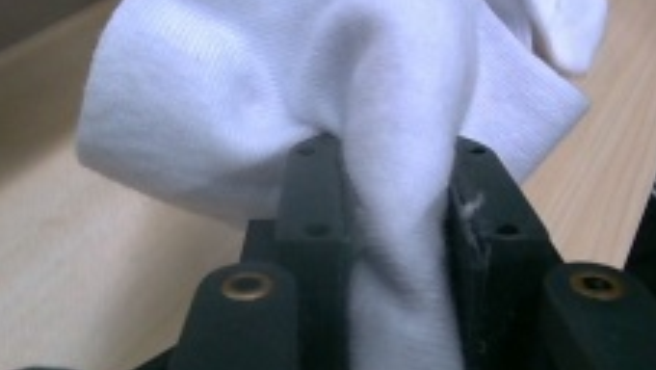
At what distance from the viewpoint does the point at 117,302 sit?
0.160 m

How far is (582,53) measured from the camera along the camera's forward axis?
0.935ft

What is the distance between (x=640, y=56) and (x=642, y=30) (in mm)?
26

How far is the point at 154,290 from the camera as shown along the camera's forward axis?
16.5 centimetres

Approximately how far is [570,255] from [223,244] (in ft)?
0.415

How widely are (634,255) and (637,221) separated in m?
0.068

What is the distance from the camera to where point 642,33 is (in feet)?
1.096

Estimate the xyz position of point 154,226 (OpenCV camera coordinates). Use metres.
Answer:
(-0.048, 0.011, 0.173)

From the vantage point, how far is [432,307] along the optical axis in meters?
0.085

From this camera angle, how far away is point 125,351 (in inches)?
6.11

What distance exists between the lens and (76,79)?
7.29 inches

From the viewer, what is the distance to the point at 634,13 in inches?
13.47

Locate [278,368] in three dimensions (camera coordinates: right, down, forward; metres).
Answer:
(-0.004, 0.016, 0.058)

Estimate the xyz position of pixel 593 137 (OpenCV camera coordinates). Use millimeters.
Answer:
(115, -21, 269)

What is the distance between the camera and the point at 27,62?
0.181 m

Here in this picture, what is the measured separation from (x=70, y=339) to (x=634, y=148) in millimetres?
239

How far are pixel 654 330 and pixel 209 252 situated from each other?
0.429ft

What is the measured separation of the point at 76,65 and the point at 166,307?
0.260ft
